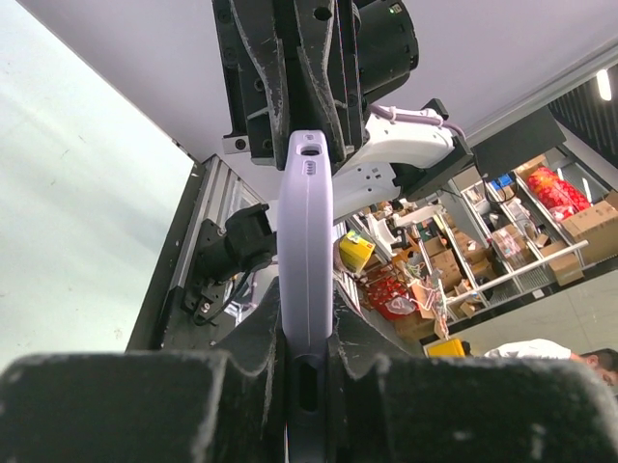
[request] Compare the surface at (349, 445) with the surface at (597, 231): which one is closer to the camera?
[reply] The surface at (349, 445) sits closer.
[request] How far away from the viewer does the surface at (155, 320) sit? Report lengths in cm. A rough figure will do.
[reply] The surface at (155, 320) sits about 50 centimeters away.
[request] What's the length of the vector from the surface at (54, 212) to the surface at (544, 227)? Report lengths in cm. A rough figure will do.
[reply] Around 490 centimeters.
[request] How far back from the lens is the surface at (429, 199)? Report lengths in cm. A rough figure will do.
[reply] About 113 centimeters.
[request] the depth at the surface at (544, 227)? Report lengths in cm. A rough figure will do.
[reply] That's 433 centimeters.
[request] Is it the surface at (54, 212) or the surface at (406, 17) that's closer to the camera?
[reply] I'd say the surface at (406, 17).
